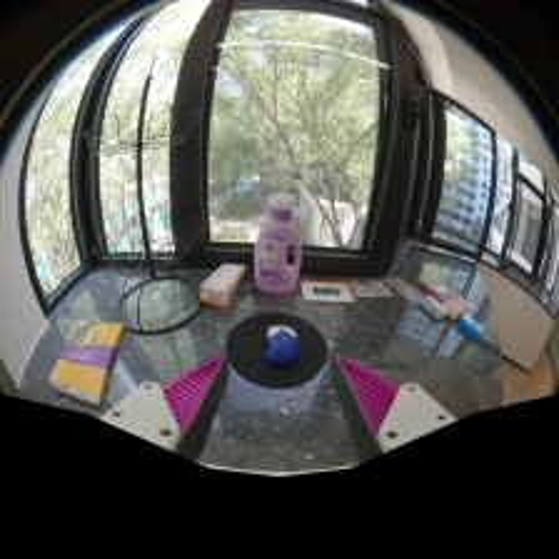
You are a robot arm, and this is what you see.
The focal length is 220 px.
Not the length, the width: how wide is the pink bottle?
4.7 in
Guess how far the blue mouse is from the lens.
15.4 in
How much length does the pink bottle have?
10.4 in
